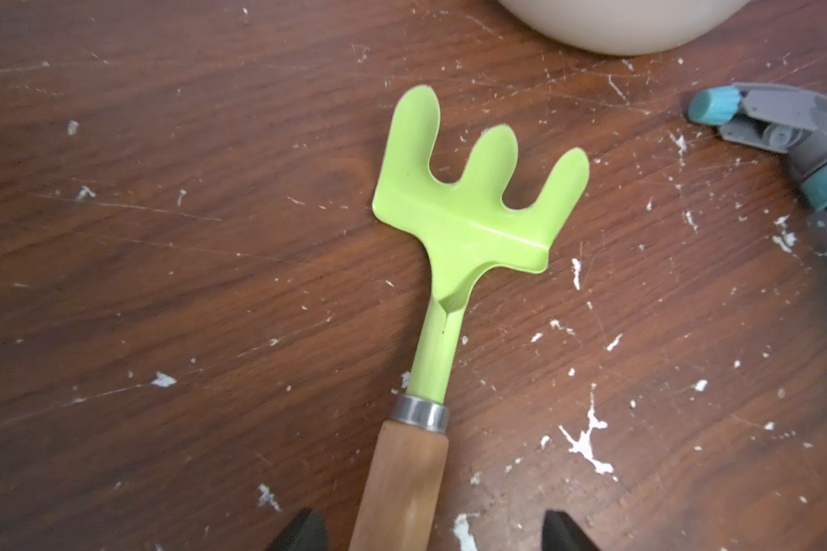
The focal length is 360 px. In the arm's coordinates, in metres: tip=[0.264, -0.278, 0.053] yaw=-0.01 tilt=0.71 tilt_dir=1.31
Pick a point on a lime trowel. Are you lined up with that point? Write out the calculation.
Lime trowel: pixel (473, 234)
Where the gripper would land if lowered vertically: (418, 498)
Offset right in the image ~ 0.022 m
Offset up in the image ~ 0.084 m
Image right, in the arm's axes = (cos(yaw), sin(yaw)) = (cos(-0.01), sin(-0.01)) = (1.000, -0.010)
Image up, in the arm's axes = (-sin(yaw), cos(yaw)) = (0.010, 1.000)
Move = offset right * image right + offset up * image up = 0.022 * (1.000, -0.010) + 0.084 * (0.010, 1.000) = (0.023, 0.084) m
Goal = tip + move = (0.264, -0.278) + (0.023, 0.084) = (0.287, -0.194) m
Length of the move = sqrt(0.023**2 + 0.084**2) = 0.087 m
Lined up (within 0.02 m)? 0.087 >= 0.02, so no
